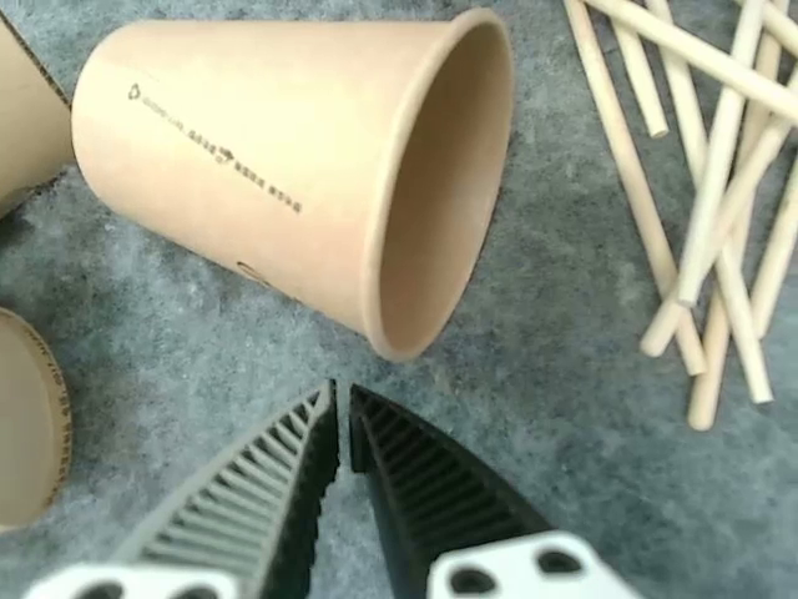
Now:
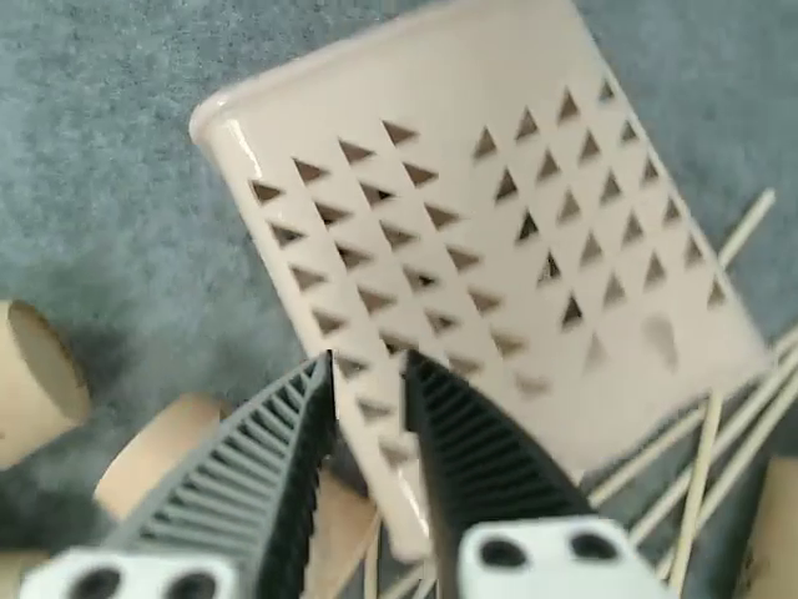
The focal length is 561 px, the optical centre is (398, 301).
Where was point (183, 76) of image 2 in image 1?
out of view
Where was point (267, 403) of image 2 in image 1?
on the gripper
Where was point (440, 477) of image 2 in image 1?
on the gripper
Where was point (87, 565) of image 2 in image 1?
on the gripper
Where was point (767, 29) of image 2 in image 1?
out of view
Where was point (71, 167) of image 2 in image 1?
out of view
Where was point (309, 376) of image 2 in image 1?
on the gripper
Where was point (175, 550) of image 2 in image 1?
on the gripper
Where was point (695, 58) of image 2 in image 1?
out of view
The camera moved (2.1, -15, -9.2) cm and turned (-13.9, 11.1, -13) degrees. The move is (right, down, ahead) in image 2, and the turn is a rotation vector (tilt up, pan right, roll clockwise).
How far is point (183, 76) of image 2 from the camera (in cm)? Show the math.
Match in image 1: out of view, so can't triangulate
Depth ≈ 24.6 cm
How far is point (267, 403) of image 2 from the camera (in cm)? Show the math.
Match in image 1: it moves with the camera, so can't triangulate
Depth ≈ 10.9 cm
